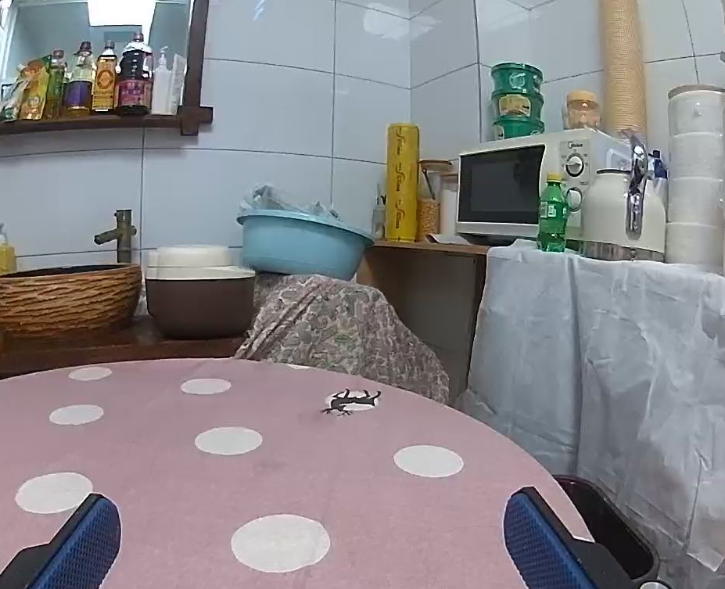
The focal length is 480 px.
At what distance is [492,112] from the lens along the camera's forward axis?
4.178 feet

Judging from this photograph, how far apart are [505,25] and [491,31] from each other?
0.080m

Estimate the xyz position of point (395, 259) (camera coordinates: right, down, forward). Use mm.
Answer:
(112, -120, 1631)

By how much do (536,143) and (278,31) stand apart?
901 mm

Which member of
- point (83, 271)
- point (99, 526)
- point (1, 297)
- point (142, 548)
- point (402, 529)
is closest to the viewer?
point (99, 526)

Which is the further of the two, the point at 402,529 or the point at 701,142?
the point at 701,142

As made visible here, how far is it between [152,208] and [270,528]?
1172 mm

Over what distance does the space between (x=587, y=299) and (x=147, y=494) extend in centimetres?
73.8

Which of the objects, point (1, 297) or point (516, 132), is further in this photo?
point (516, 132)

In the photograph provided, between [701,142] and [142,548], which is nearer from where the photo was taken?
[142,548]

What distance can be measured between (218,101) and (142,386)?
1022 mm

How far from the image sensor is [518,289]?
925 millimetres

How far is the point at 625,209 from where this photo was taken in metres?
0.735

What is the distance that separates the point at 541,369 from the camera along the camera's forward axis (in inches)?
33.24

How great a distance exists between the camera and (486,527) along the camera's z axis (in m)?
0.329

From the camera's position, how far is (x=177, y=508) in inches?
12.65

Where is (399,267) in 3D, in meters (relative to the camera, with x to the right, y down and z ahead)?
(0.126, -0.094, 1.643)

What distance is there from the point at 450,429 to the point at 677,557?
40.7 cm

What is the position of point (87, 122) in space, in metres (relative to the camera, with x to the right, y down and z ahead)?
(-0.723, -0.494, 1.091)

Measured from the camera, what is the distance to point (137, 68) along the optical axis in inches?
43.53

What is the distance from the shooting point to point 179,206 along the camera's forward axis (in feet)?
4.290

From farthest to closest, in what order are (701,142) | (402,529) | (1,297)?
(1,297), (701,142), (402,529)

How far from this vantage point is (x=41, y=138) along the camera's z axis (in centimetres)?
109.2
